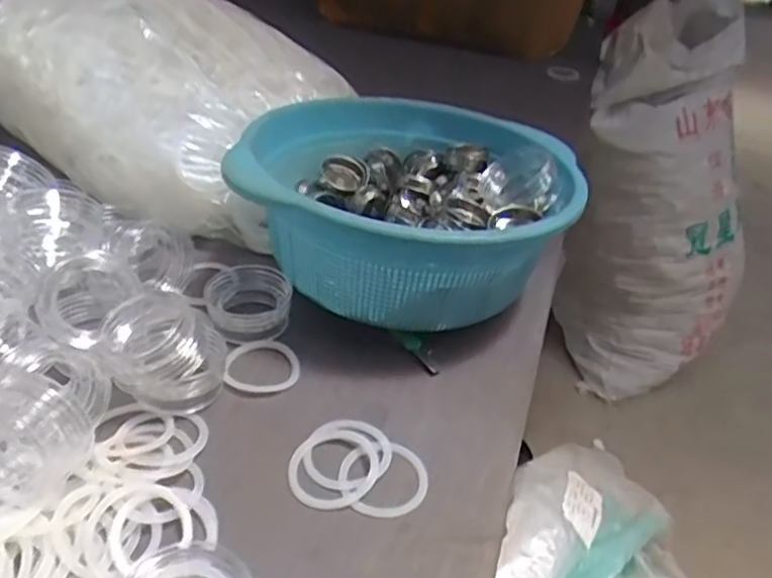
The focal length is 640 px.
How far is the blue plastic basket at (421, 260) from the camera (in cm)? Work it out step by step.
Endpoints: (226, 152), (576, 222)
True size: about 32.0 cm
Size in pixels = sqrt((576 - 226)^2 + (222 - 152)^2) = 357 px
Depth = focal length * true size / size in pixels = 640 * 32.0 / 357 = 57.4 cm
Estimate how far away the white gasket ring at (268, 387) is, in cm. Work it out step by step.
Endpoints: (224, 368), (300, 368)
True size: about 5.8 cm
Size in pixels = 300 - 224 = 76 px
Depth = focal length * true size / size in pixels = 640 * 5.8 / 76 = 48.8 cm
